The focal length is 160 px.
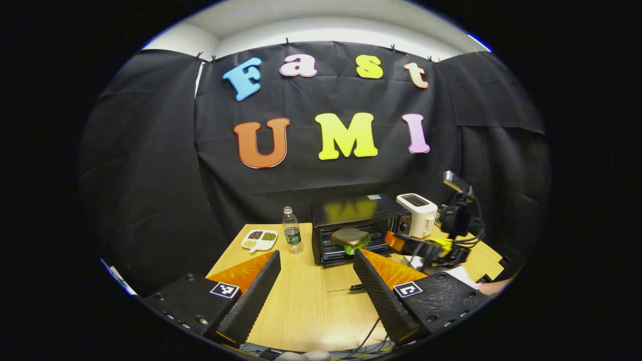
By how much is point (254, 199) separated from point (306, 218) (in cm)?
34.0

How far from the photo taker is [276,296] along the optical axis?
1.214 feet

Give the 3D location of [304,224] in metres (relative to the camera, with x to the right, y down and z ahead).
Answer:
(-0.076, 0.239, 0.825)

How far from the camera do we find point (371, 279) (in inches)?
3.68

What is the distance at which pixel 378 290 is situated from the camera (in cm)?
7.7

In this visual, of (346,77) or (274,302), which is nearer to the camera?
(274,302)

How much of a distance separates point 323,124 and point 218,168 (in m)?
0.684

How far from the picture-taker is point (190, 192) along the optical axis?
2.307 feet

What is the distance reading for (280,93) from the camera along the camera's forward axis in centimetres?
76.1

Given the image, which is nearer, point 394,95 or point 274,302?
point 274,302

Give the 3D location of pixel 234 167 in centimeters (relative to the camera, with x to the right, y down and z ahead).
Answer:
(-49.2, -11.7, 84.1)

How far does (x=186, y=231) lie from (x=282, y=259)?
619 mm

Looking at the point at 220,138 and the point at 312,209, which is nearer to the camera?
the point at 312,209

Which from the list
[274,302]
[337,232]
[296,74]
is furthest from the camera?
[296,74]

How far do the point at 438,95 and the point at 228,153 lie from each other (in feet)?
5.070

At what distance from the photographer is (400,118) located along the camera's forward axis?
2.778ft

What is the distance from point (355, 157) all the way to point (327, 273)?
697mm

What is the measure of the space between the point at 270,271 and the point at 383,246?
53.6cm

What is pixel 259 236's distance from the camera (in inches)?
26.86

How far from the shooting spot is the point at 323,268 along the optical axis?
502 millimetres

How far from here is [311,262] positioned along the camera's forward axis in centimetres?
54.2

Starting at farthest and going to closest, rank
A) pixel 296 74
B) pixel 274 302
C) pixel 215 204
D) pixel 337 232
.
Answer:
1. pixel 215 204
2. pixel 296 74
3. pixel 337 232
4. pixel 274 302

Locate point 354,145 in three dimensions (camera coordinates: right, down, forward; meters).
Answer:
(0.204, -0.263, 0.882)
